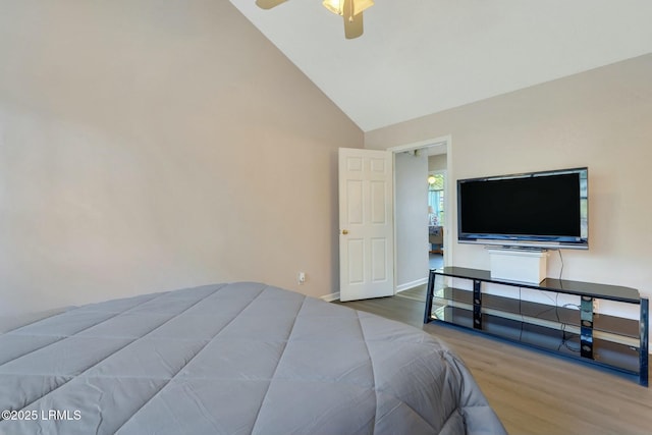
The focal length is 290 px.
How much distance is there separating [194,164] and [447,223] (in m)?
2.95

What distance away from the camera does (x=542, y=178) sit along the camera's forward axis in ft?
8.40

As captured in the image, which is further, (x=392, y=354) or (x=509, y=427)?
(x=509, y=427)

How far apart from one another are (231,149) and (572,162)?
10.7 feet

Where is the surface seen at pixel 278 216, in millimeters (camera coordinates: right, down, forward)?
(-554, -12, 3352)

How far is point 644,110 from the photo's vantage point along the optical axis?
2291 mm

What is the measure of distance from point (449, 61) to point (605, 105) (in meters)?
1.37

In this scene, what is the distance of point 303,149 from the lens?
360cm

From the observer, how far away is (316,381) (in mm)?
793

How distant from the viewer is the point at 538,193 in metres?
2.59

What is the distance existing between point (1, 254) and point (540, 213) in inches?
165

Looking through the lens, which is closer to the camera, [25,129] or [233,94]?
[25,129]

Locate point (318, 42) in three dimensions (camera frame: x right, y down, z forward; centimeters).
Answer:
(-8, -193, 316)

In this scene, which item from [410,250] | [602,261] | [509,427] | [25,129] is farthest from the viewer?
[410,250]

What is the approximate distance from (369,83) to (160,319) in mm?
3285

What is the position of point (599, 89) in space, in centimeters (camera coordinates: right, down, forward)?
(236, -111, 247)

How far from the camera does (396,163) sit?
14.3 ft

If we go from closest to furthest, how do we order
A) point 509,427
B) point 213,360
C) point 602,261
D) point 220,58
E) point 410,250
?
point 213,360, point 509,427, point 602,261, point 220,58, point 410,250

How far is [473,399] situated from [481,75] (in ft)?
9.88

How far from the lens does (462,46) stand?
8.89 feet

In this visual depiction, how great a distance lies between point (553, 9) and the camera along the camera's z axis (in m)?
2.22

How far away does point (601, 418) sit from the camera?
1.62m
